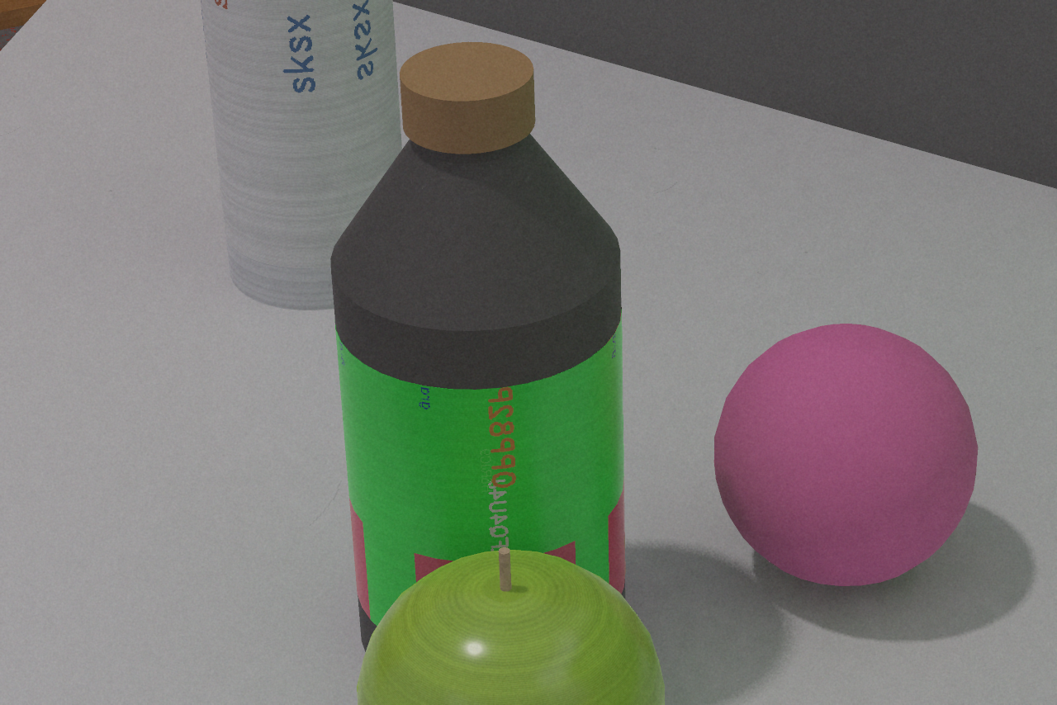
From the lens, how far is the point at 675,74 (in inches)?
36.53

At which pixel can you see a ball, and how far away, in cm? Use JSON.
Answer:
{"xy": [846, 455], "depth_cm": 63.7}

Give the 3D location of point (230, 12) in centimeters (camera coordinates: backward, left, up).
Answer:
(-75.7, 8.6, 9.8)

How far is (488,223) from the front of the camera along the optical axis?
23.04 inches

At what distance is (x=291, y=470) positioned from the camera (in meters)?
0.731

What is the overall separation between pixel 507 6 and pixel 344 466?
281 mm

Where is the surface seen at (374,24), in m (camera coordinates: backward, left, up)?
(-0.767, 0.045, 0.096)

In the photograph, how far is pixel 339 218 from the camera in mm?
789

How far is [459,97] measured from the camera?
0.576 m

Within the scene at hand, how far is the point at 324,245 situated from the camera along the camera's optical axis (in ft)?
2.599

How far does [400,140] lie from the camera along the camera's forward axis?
802 millimetres

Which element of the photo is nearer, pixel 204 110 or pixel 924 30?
pixel 924 30

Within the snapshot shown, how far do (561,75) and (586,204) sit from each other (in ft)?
1.092

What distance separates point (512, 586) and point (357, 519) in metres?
0.071

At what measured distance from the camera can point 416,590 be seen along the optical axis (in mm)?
587

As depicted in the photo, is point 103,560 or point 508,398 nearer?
point 508,398

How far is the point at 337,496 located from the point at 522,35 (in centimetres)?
29.2

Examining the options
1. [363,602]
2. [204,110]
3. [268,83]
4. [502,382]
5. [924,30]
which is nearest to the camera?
[502,382]
